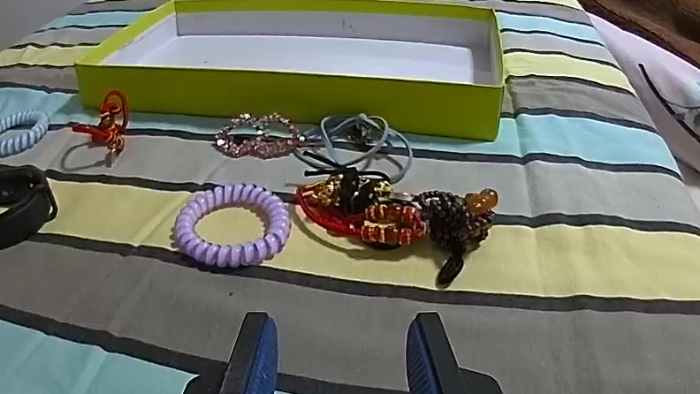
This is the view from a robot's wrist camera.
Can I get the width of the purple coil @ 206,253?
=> 5.2cm
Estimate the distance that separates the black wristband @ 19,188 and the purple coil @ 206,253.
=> 12.8cm
